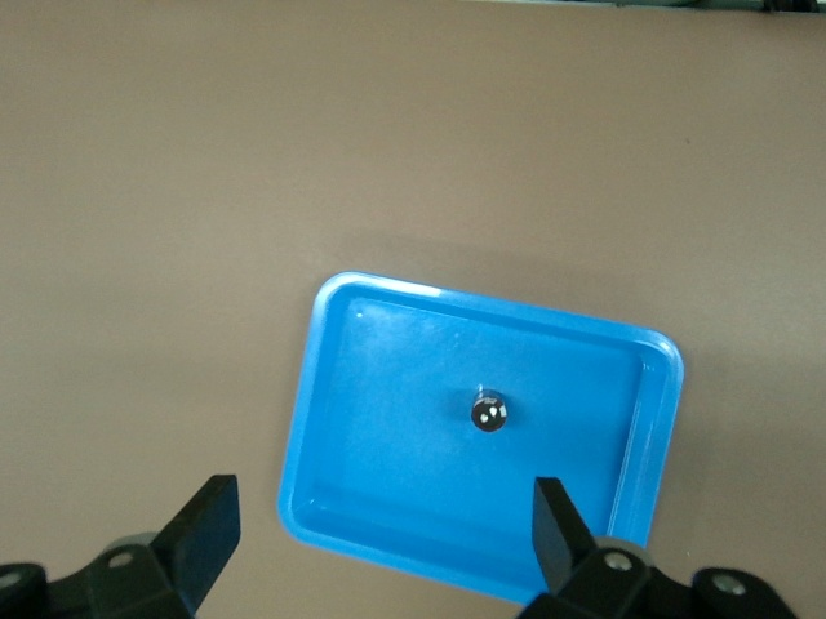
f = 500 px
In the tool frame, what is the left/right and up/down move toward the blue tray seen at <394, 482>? It's 1.3 centimeters left and 13.1 centimeters down in the gripper's frame.
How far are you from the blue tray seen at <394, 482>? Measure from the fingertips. Close to 34.2 centimeters.
